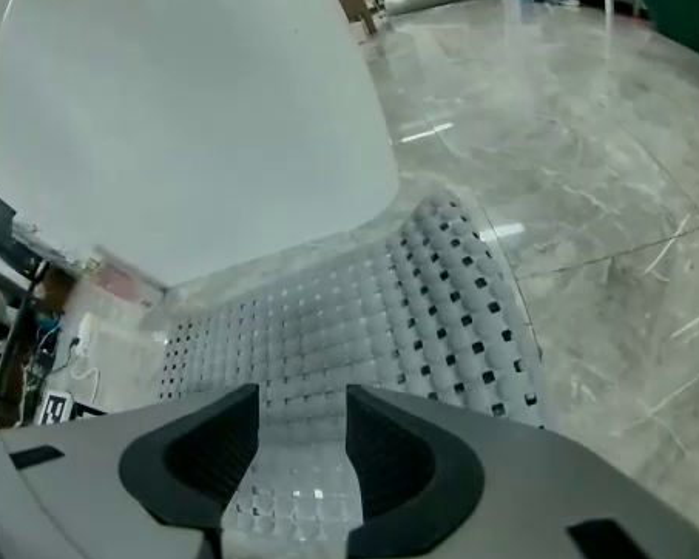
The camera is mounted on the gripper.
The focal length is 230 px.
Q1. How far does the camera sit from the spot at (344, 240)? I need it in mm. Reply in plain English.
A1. The spot at (344, 240) sits about 368 mm away.

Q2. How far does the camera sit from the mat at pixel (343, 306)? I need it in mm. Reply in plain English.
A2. The mat at pixel (343, 306) sits about 283 mm away.

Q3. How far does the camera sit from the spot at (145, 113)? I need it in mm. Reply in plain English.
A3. The spot at (145, 113) sits about 172 mm away.

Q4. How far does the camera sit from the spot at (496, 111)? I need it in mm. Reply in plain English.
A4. The spot at (496, 111) sits about 402 mm away.

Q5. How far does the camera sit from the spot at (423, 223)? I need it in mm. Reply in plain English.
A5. The spot at (423, 223) sits about 315 mm away.

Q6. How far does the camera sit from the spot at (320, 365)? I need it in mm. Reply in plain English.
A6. The spot at (320, 365) sits about 270 mm away.

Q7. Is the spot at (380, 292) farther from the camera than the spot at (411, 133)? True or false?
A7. false

